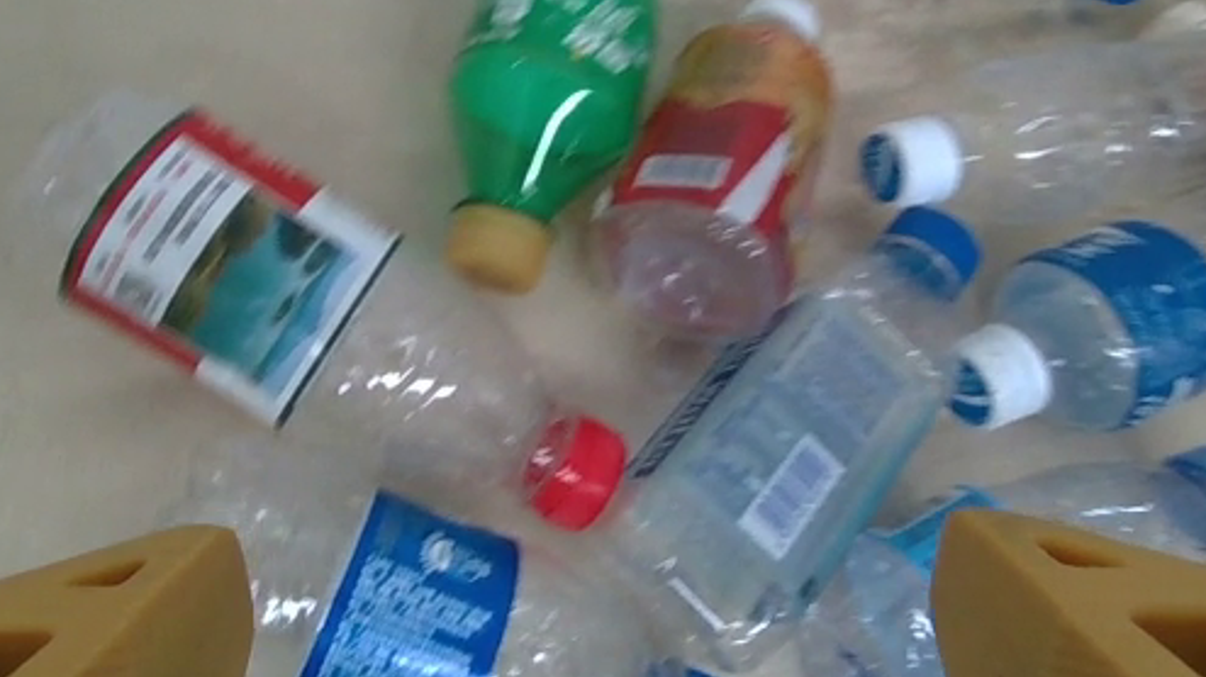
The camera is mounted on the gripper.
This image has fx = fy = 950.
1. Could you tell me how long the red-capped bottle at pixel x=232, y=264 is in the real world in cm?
17.4 cm
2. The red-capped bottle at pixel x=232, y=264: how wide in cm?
5.9 cm
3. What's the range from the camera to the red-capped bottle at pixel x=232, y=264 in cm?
23.3 cm
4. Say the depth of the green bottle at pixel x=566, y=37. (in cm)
28.4 cm
